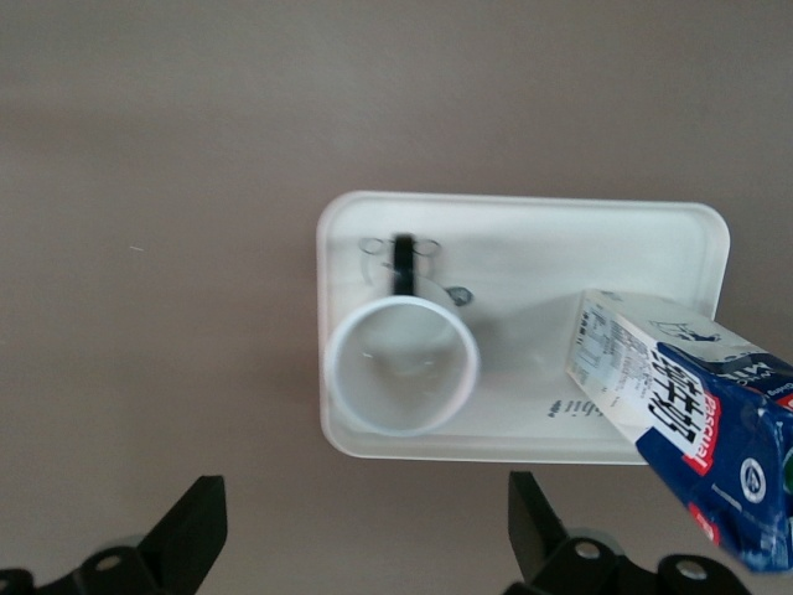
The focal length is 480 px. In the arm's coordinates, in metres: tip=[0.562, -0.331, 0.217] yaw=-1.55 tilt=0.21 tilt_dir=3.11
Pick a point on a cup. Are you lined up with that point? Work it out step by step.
Cup: at (402, 367)
Going straight down, the gripper lands at: (390, 298)
Gap right in the picture ≈ 0.008 m
Gap up in the picture ≈ -0.056 m
Picture right, in the arm's axes = (cos(yaw), sin(yaw)) = (cos(-1.55), sin(-1.55)) = (0.021, -1.000)
Picture up, in the arm's axes = (-sin(yaw), cos(yaw)) = (1.000, 0.021)
Move = gap right × picture right + gap up × picture up = 0.008 × (0.021, -1.000) + (-0.056) × (1.000, 0.021) = (-0.056, -0.009) m
Goal = tip + move = (0.562, -0.331) + (-0.056, -0.009) = (0.506, -0.340) m
Length of the move = √((-0.056)² + (-0.009)²) = 0.057 m
Lined up (within 0.02 m)? 0.057 ≥ 0.02, so no
